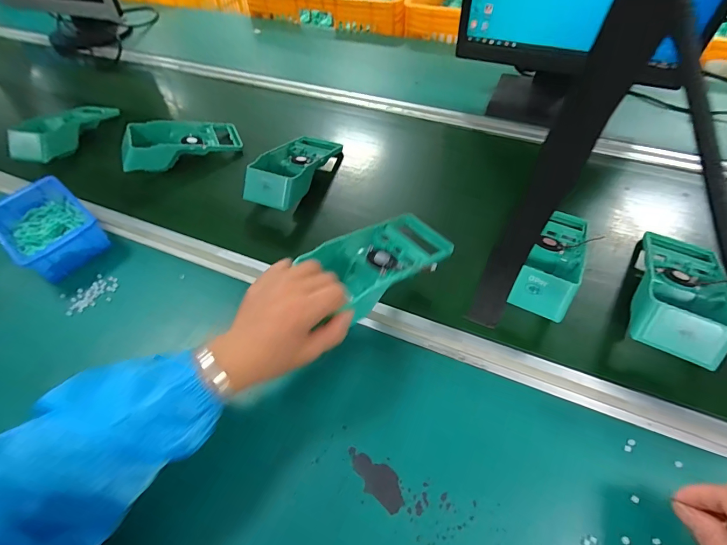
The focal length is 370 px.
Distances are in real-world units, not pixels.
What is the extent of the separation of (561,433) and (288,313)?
279mm

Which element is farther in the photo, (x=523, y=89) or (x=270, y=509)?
(x=523, y=89)

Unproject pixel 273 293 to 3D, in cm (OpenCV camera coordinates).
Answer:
(-7.8, 1.8, 32.2)

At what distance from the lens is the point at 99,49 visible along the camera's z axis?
3.047ft

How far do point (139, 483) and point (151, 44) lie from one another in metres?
1.192

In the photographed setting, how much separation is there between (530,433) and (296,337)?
24.0 centimetres

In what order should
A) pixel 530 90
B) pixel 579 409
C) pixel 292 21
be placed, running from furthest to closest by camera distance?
pixel 292 21 > pixel 530 90 > pixel 579 409

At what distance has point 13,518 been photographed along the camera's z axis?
23.0 centimetres

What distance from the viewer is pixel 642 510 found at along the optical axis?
31.2 cm

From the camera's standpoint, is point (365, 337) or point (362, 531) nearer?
point (362, 531)

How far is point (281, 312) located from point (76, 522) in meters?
0.193

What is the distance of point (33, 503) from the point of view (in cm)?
23.7

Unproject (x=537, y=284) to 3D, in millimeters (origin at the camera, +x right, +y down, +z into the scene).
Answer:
(189, 13, 404)

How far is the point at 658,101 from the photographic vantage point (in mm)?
704

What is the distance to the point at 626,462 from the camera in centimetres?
33.3

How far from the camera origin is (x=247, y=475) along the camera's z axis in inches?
13.23

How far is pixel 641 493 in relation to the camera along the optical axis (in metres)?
0.318

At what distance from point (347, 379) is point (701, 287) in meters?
0.414

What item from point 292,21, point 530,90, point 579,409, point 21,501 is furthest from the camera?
point 292,21

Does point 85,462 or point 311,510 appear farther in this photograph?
point 311,510

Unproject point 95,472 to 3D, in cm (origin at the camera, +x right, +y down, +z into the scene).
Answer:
(-18.3, 13.6, 25.4)

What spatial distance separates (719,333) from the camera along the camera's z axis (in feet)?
1.192

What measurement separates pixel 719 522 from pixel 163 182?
77.6 centimetres
